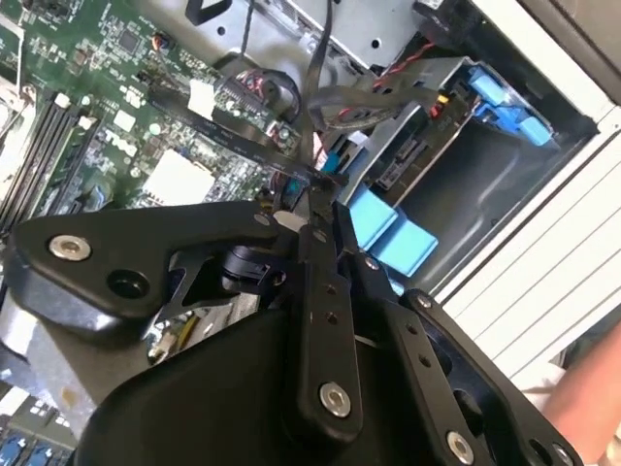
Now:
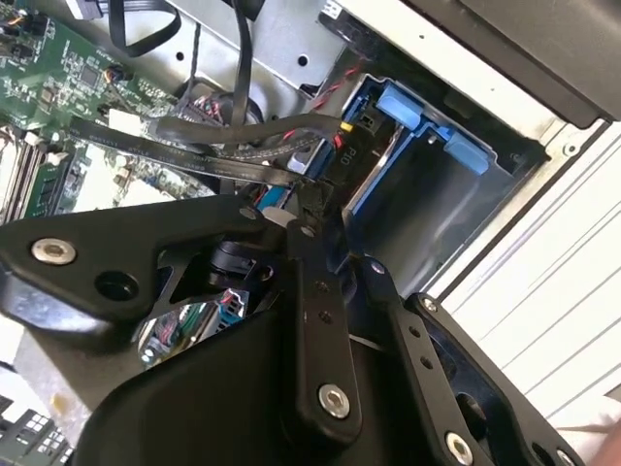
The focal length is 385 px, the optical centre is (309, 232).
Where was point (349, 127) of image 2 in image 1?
[445, 100]
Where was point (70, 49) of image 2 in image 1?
[110, 13]
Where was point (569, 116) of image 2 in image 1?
[619, 100]
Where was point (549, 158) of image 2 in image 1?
[599, 132]
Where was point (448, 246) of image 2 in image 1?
[499, 205]
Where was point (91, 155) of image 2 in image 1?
[120, 122]
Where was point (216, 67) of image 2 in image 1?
[256, 45]
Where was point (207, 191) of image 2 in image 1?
[237, 164]
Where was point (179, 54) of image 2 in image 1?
[220, 29]
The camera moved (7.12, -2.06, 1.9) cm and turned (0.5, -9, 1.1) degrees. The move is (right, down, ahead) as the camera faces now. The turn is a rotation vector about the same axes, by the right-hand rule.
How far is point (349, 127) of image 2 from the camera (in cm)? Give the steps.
Match in image 1: (445, 100)
Lens distortion: small
Corrected for the turn = (445, 100) rotated by (-0.5, 9, -1.1) degrees = (514, 91)
Disparity in x = 514 - 349 = 165 px
Pixels from centre = 514 - 309 = 205 px
Depth = (focal length * move right - pixels from centre * move ahead) / disparity = (385 * 7.12 - 205 * 1.9) / 165 = (2741.2 - 389.5) / 165 = 2351.7 / 165 = 14.3 cm
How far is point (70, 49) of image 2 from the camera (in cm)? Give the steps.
Match in image 1: (110, 13)
Lens distortion: small
Corrected for the turn = (110, 13) rotated by (-0.5, 9, -1.1) degrees = (178, 34)
Disparity in x = 178 - 70 = 108 px
Pixels from centre = 178 - 309 = -131 px
Depth = (focal length * move right - pixels from centre * move ahead) / disparity = (385 * 7.12 - (-131) * 1.9) / 108 = (2741.2 - (-248.9)) / 108 = 2990.1 / 108 = 27.7 cm
